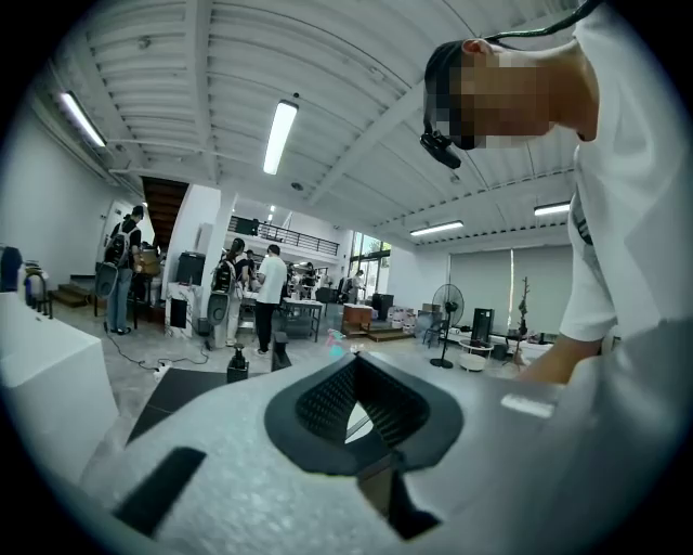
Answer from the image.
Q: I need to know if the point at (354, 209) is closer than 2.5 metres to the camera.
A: no
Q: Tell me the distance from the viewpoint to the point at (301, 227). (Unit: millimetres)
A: about 6051 millimetres
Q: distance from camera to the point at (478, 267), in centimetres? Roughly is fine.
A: about 378 centimetres
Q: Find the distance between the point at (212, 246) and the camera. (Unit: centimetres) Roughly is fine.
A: about 246 centimetres
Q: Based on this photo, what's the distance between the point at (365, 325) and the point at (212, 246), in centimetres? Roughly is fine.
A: about 366 centimetres
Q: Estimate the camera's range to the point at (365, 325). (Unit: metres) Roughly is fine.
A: about 3.88 metres
